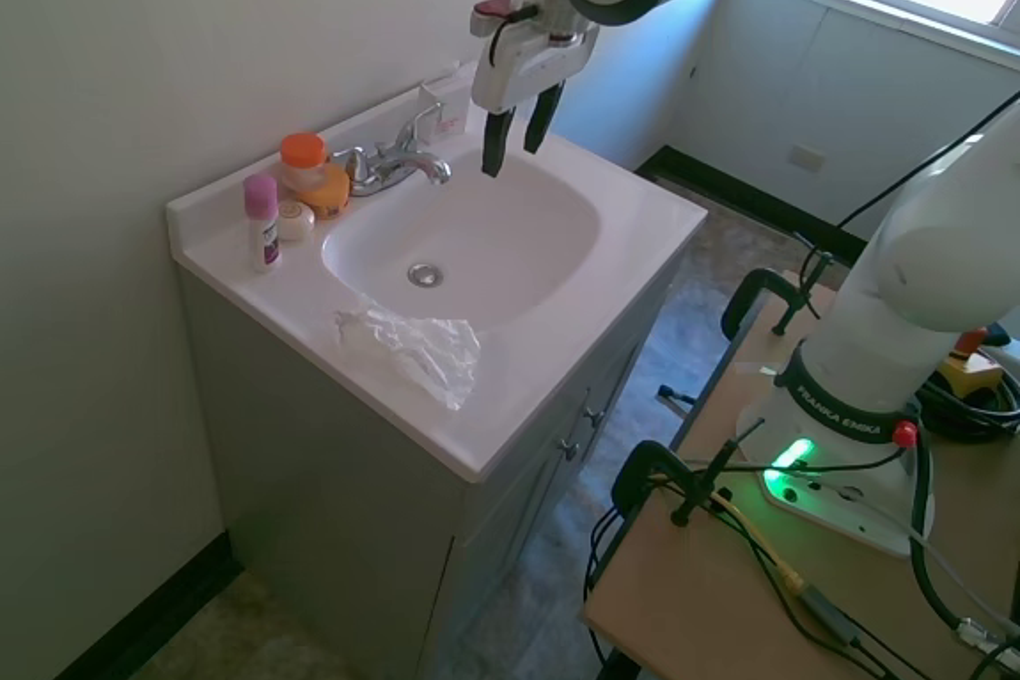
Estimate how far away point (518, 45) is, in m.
0.662
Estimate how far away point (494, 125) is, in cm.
75.2
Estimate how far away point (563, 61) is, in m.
0.762
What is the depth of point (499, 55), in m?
0.667
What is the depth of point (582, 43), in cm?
78.2
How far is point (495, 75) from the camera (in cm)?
67.5
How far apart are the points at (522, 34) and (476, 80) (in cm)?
6.2
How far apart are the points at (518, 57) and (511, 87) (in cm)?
3.2
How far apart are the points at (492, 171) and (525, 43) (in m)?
0.164
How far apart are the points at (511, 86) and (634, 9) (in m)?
0.163
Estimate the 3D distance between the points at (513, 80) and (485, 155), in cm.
11.6
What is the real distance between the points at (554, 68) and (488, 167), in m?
0.129
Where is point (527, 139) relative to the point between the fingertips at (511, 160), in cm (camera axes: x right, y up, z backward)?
2.1, 3.0, -2.1
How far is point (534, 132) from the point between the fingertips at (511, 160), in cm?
4.7
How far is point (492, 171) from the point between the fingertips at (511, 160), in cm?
4.9
